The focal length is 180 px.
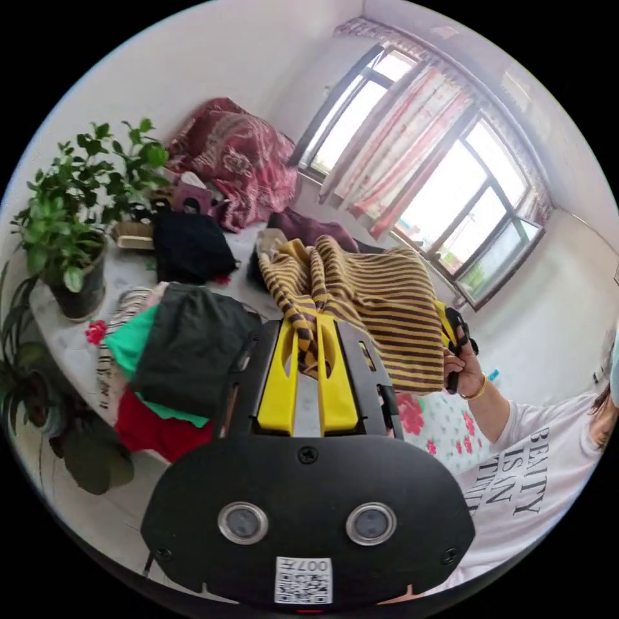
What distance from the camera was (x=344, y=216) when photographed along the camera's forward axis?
5.166ft

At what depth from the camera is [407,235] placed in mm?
1810

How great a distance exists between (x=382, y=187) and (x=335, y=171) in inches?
19.03

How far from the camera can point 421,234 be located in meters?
1.755

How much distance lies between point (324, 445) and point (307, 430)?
1.548ft

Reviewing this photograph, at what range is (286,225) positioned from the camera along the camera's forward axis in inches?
22.83

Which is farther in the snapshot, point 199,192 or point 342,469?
point 199,192

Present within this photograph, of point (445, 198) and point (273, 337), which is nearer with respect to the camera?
point (273, 337)

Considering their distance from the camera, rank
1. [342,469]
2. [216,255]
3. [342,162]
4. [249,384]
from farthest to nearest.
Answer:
[342,162] → [216,255] → [249,384] → [342,469]

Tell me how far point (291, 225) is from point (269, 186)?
0.573m

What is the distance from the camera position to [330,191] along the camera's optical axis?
53.35 inches

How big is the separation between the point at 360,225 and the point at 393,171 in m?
0.627

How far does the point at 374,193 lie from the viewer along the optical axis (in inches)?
55.87

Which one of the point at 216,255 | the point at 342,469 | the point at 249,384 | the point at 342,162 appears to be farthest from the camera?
the point at 342,162

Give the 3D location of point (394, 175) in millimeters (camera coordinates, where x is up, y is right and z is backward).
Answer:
(1256, 737, -1253)

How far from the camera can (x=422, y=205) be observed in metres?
1.539

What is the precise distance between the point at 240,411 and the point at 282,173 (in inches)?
54.25

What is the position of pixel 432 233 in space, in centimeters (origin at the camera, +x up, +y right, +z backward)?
(93.8, 137.8, -171.0)

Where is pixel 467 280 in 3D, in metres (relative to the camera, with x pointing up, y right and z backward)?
(0.422, 1.924, -1.744)

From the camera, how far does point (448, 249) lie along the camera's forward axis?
174.5 centimetres

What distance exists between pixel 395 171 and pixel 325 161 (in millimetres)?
678

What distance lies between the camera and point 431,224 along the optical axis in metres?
1.643
